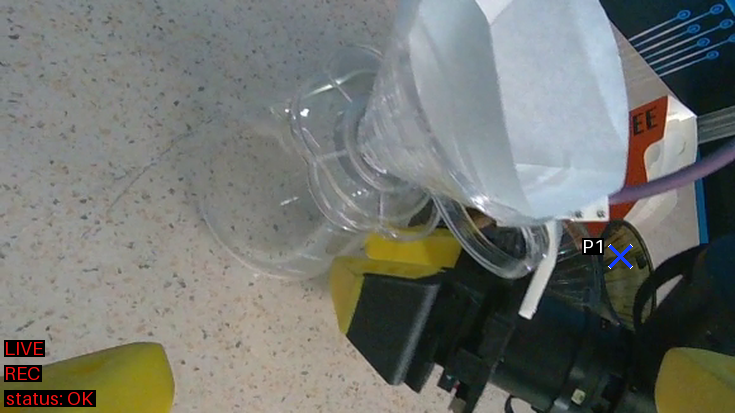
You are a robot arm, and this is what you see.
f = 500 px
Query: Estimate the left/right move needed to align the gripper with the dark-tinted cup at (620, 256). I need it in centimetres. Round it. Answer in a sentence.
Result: Laterally, the dark-tinted cup at (620, 256) lies away from the gripper tips by 20 cm right.
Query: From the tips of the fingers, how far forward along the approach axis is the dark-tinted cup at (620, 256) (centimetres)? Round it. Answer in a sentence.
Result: The along-axis distance from the fingertips to the dark-tinted cup at (620, 256) works out to 34 cm.
